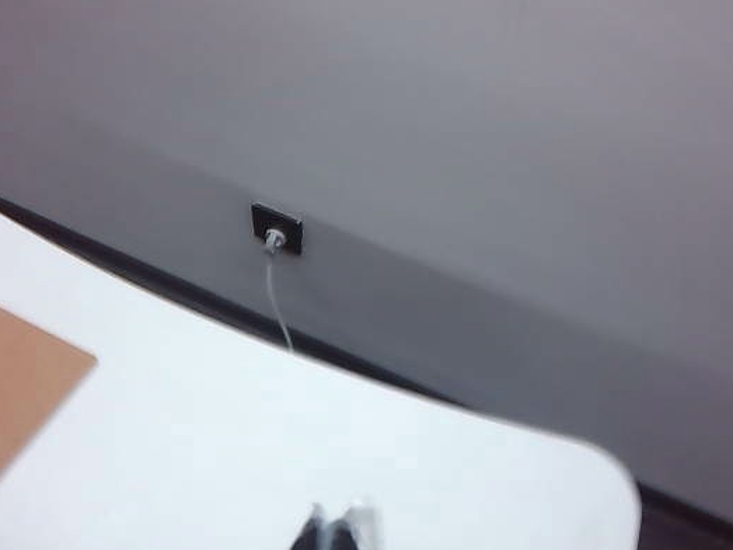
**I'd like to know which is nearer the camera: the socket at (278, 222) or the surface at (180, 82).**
the surface at (180, 82)

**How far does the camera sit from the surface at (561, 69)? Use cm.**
approximately 63.0 centimetres

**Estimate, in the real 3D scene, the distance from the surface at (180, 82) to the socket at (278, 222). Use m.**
approximately 0.260 metres

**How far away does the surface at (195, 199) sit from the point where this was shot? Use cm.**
approximately 109.0 centimetres

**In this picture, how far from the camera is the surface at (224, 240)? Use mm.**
approximately 1152 millimetres

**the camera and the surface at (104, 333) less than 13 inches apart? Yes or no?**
no

